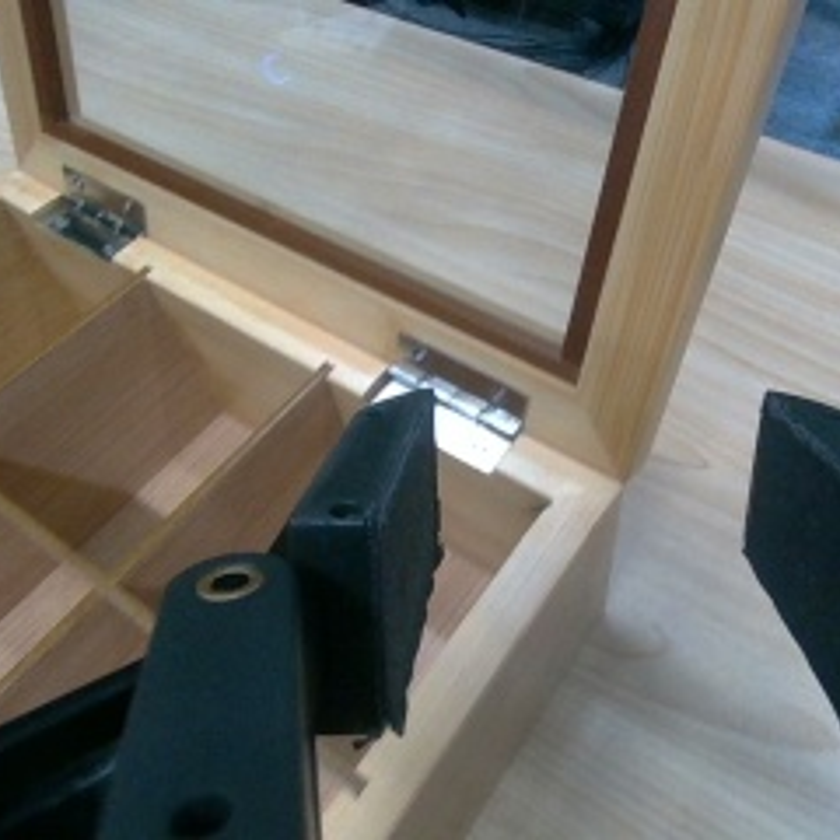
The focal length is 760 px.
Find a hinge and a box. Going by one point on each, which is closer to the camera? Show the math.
Hinge: pixel (96, 218), depth ≈ 23.3 cm
Box: pixel (327, 208), depth ≈ 20.0 cm
Comparison: 20.0 < 23.3
Closer: box
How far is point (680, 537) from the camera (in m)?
0.242
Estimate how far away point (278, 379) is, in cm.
21.2
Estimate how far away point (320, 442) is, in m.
0.200
